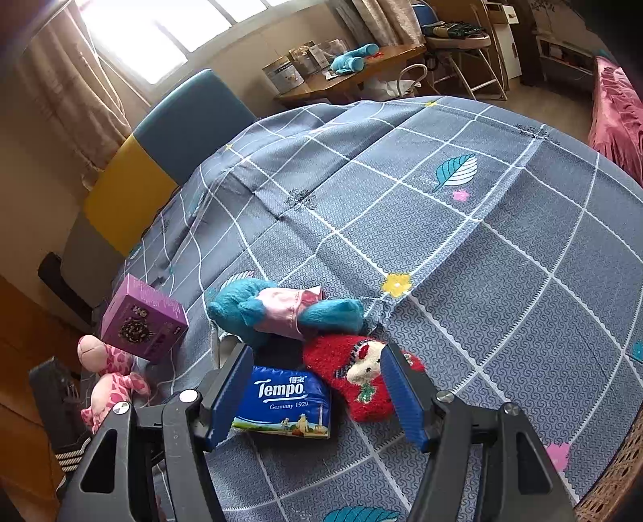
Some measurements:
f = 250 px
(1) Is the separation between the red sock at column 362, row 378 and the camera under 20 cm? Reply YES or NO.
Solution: YES.
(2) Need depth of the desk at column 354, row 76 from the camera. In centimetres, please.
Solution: 56.6 cm.
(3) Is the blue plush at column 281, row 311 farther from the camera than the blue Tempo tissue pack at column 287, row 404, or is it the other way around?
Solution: The blue plush.
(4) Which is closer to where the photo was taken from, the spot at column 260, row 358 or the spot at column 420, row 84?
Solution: The spot at column 260, row 358.
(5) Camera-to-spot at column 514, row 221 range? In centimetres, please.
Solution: 17.4 cm.
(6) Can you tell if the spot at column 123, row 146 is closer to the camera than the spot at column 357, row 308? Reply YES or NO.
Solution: NO.
